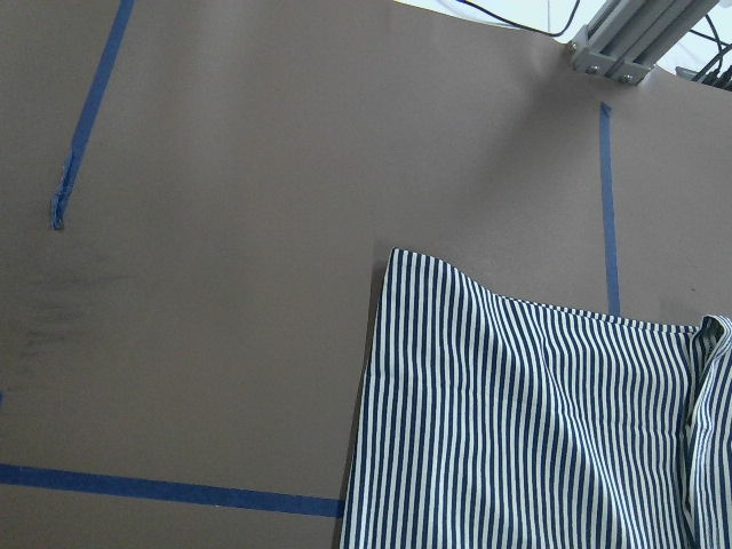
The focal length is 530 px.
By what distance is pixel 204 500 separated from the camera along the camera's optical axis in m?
0.304

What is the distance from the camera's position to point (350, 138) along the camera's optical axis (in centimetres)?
40.3

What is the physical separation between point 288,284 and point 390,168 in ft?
0.395

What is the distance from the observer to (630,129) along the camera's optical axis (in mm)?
463

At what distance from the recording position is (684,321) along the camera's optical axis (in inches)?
16.26

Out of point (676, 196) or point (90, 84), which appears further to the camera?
point (676, 196)

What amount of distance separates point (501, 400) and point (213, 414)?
0.187 metres

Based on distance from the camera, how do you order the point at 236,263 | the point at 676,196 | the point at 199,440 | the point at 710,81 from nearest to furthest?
1. the point at 199,440
2. the point at 236,263
3. the point at 676,196
4. the point at 710,81

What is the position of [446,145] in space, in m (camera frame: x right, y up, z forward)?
(0.063, 0.104, 0.419)

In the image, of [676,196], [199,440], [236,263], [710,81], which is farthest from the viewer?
[710,81]

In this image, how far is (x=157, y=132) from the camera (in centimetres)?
37.2

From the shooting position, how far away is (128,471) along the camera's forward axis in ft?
0.989

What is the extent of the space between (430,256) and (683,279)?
0.214 metres

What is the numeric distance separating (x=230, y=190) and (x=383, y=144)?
4.78 inches

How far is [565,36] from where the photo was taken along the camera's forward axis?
635mm

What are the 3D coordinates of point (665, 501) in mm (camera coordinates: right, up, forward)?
(204, -153, 362)

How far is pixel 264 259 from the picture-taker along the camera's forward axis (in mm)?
359

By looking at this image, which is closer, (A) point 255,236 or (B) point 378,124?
(A) point 255,236

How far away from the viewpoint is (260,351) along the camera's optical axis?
338mm

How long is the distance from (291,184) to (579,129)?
9.92 inches

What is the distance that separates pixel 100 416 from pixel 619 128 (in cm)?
45.5

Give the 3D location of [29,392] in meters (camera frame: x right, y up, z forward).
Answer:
(-0.193, -0.066, 0.304)

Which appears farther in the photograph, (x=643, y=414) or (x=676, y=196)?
(x=676, y=196)
